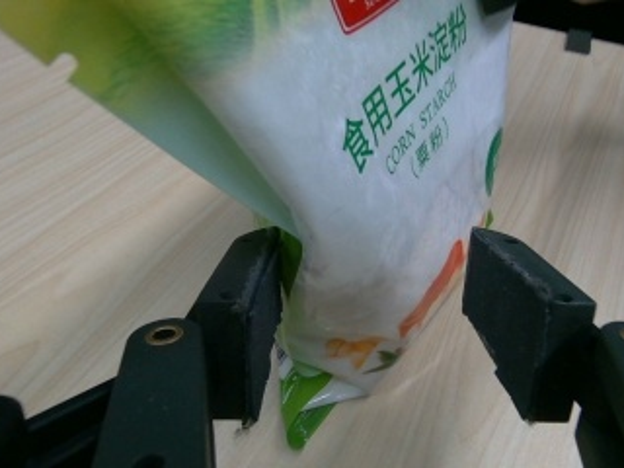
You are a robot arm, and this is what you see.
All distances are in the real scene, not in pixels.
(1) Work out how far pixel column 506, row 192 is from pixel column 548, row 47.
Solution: about 21.1 centimetres
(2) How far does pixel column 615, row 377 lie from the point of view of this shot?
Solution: about 5.9 centimetres
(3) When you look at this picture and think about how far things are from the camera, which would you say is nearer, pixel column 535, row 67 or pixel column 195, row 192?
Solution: pixel column 195, row 192
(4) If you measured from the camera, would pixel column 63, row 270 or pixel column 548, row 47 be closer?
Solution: pixel column 63, row 270
